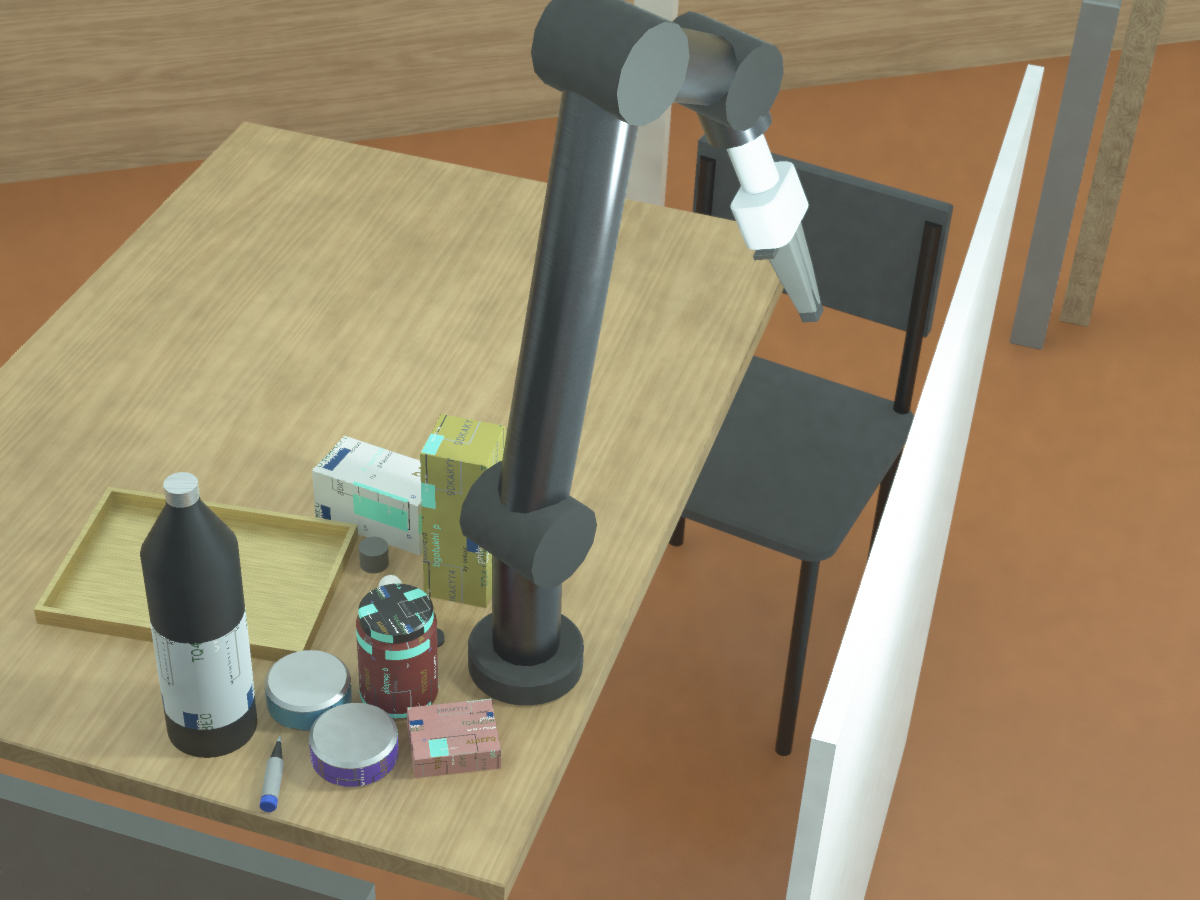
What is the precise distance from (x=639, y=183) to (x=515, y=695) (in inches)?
80.56

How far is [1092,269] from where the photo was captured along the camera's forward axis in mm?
4036

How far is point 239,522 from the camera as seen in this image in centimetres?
209.8

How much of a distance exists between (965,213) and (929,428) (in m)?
2.80

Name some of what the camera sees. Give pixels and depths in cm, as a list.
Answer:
- jar (397, 649): 181.6 cm

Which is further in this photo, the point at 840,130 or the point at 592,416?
the point at 840,130

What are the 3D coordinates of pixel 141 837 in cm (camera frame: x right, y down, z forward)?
(-31.8, 26.9, 131.1)

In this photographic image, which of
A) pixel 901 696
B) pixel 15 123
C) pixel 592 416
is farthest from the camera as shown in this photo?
pixel 15 123

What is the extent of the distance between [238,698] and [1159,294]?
297.2cm

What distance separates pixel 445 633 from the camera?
6.491ft

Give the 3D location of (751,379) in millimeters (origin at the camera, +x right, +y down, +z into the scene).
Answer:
(253, -118, 3156)

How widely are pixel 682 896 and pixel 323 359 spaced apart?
1.07m

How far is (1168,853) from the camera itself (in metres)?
2.99

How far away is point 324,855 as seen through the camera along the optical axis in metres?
2.92

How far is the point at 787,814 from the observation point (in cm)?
302.1

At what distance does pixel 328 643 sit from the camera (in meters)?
1.96

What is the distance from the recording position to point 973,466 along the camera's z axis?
3.73 m

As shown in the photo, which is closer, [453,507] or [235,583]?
[235,583]
